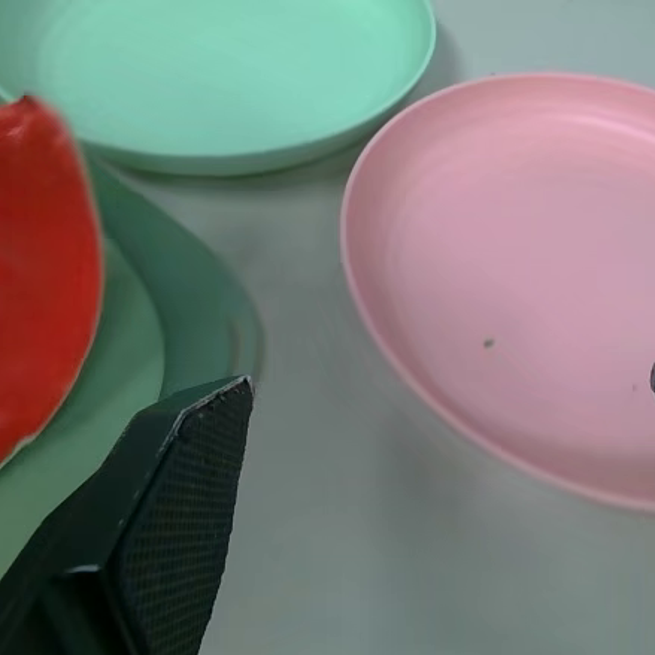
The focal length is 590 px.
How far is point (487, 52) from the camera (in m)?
0.29
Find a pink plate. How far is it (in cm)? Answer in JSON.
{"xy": [557, 234], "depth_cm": 22.6}
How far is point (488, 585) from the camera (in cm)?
15.4
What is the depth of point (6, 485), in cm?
15.3
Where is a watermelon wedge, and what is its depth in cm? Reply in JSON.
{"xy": [15, 260], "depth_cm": 14.0}
